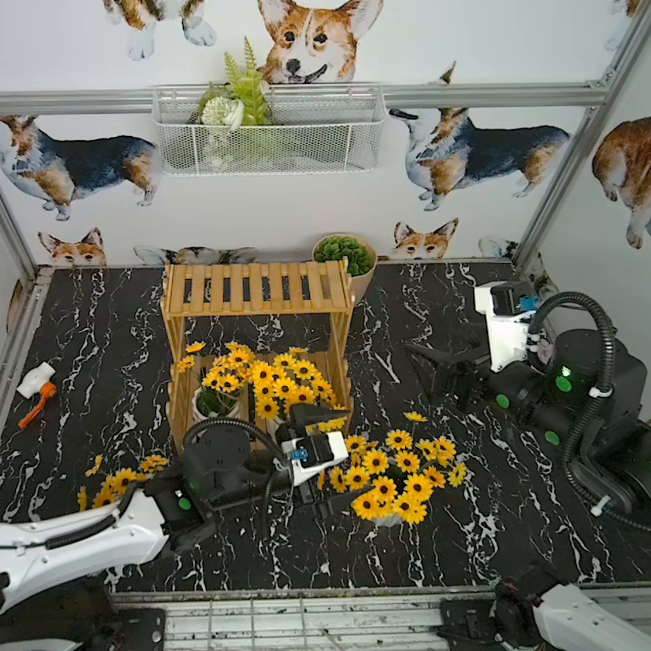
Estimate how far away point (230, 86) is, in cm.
82.2
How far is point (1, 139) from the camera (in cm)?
101.4
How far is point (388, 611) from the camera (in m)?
0.787
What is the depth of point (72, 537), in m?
0.498
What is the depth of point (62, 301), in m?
1.184
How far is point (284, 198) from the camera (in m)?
1.136
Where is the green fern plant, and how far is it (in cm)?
(239, 101), 83.3 cm
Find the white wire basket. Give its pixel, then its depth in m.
(341, 133), 0.870 m
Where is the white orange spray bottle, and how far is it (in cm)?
(39, 383), 100.6 cm
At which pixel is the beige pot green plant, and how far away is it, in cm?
(360, 256), 111.0 cm
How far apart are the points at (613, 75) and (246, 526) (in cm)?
100.9
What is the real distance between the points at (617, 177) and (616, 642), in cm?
78.1
